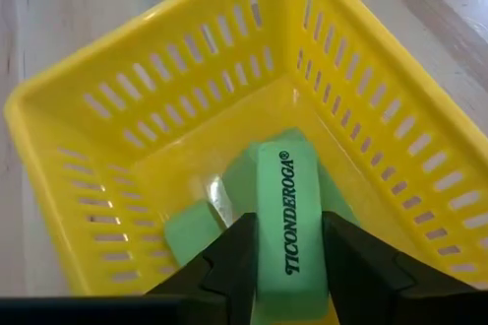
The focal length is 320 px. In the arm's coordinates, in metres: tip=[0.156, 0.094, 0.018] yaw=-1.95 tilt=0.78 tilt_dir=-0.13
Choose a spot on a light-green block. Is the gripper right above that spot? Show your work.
Light-green block: at (288, 241)
Spot straight below the gripper: (294, 229)
Error right in the picture ≈ 0.000 m
Error up in the picture ≈ -0.006 m
Picture right, in the arm's axes = (cos(yaw), sin(yaw)) = (cos(-1.95), sin(-1.95)) = (-0.370, -0.929)
Picture up, in the arm's axes = (-sin(yaw), cos(yaw)) = (0.929, -0.370)
Move = error right · picture right + error up · picture up = 0.000 · (-0.370, -0.929) + (-0.006) · (0.929, -0.370) = (-0.006, 0.002) m
Goal = tip + move = (0.156, 0.094) + (-0.006, 0.002) = (0.150, 0.096) m
Length of the move = √((-0.006)² + 0.002²) = 0.006 m
Lined up (within 0.02 m)? 0.006 < 0.02, so yes
